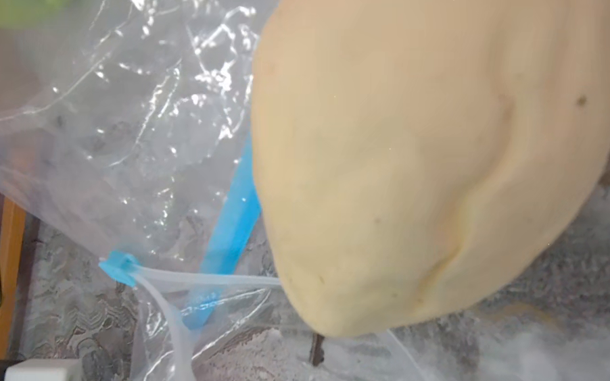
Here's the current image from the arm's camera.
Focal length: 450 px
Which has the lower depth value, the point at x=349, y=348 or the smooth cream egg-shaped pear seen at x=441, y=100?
the smooth cream egg-shaped pear seen at x=441, y=100
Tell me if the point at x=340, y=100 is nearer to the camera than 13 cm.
yes
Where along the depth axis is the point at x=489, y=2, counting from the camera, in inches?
3.0 in
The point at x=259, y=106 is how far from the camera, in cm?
9.8 cm
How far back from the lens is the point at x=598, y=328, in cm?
10.9 cm
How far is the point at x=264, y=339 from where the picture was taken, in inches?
7.8 in
